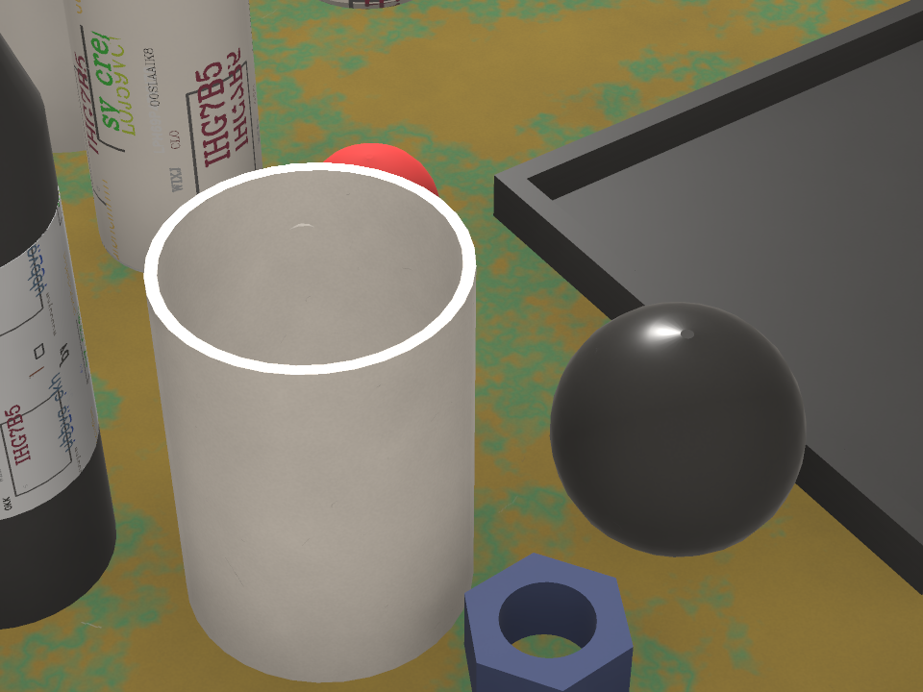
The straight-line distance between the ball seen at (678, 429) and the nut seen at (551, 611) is 59 millimeters.
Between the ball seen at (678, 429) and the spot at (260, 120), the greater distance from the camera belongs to the spot at (260, 120).
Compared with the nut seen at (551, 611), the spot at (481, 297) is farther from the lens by 105 millimeters.
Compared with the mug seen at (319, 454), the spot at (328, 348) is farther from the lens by 77 millimeters.
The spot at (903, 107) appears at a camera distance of 674 millimeters.
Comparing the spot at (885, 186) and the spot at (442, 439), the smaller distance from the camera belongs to the spot at (442, 439).
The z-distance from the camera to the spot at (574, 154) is 631 millimeters.
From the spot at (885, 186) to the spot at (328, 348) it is 220 millimeters.
